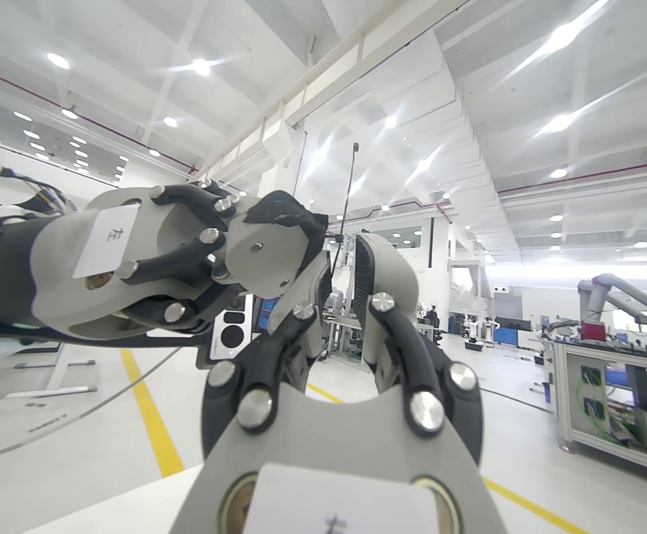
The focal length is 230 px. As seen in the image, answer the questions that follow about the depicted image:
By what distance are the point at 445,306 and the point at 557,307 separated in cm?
252.2

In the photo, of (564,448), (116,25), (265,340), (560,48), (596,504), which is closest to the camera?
(265,340)

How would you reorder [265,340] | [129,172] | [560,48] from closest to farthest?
[265,340] < [560,48] < [129,172]

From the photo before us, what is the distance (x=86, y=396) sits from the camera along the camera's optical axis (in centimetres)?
175.0

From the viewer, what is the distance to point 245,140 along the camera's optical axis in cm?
462.4

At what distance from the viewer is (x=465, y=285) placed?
6.179 m

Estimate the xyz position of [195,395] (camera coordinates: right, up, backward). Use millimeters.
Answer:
(-1331, -1318, -2039)

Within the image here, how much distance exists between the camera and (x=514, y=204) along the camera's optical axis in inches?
204.61

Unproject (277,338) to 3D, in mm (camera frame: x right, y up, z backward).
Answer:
(-22, -30, -77)

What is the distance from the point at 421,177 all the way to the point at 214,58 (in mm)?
3966

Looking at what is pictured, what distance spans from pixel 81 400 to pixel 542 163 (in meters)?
6.735

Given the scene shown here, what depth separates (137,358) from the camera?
2.581 metres

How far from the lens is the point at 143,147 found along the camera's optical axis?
549.3cm

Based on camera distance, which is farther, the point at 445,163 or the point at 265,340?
the point at 445,163

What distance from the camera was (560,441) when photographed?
2116mm

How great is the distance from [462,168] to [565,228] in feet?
13.160

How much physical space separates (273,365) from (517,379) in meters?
5.607

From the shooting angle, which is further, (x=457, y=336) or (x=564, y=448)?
(x=457, y=336)

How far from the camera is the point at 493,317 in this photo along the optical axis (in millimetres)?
6072

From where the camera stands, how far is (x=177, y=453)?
4.463ft

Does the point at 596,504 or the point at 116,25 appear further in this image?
the point at 116,25

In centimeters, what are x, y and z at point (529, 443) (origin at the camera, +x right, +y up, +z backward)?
(170.4, -176.4, -205.5)

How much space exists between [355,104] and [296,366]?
13.025ft
